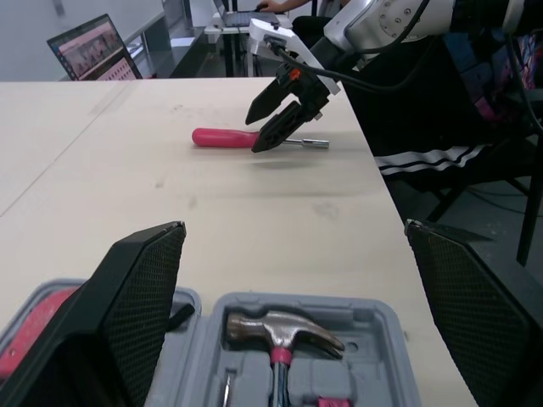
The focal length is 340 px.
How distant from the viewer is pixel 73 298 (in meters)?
0.06

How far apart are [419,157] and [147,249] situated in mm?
929

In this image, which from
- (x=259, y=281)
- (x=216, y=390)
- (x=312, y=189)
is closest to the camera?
(x=216, y=390)

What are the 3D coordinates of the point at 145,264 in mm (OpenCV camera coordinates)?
(-27, 14, 73)

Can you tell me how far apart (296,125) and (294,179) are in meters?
0.07

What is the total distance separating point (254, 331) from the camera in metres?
0.21

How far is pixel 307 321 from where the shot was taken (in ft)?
0.71

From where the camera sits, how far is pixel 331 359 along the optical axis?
20.3 centimetres

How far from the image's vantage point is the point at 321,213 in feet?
1.04

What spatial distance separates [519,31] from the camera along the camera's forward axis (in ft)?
1.05

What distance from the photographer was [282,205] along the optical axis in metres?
0.33

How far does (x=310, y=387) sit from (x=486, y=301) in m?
0.15

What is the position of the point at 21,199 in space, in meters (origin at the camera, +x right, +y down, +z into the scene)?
(-0.262, -0.003, 0.350)

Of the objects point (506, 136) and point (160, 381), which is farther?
point (506, 136)

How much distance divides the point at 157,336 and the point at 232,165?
0.31 m

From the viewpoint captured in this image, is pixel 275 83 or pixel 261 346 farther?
pixel 275 83

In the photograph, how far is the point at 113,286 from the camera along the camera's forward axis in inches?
2.45

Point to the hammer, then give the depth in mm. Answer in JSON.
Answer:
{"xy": [284, 332], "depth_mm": 210}
